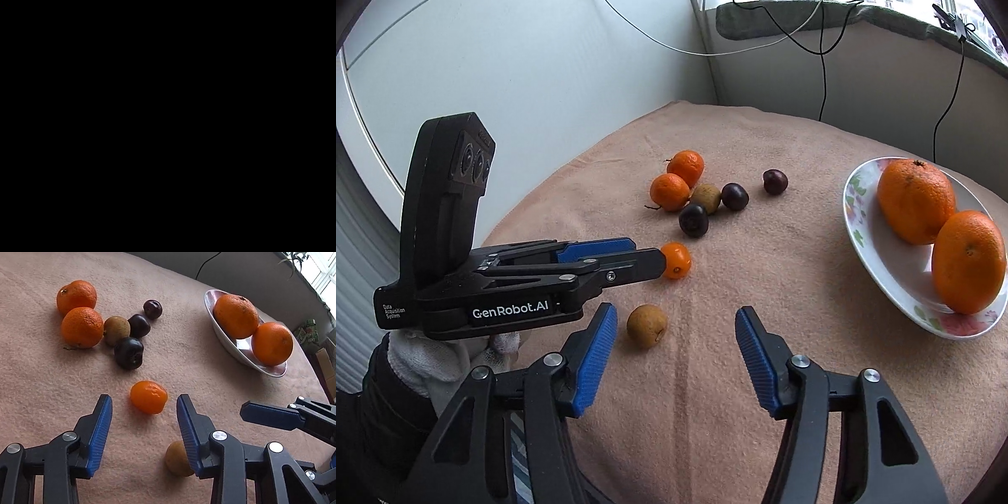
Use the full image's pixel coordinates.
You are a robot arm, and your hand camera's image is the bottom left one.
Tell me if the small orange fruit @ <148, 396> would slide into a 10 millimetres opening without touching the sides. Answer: no
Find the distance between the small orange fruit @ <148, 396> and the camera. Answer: 5.4 inches
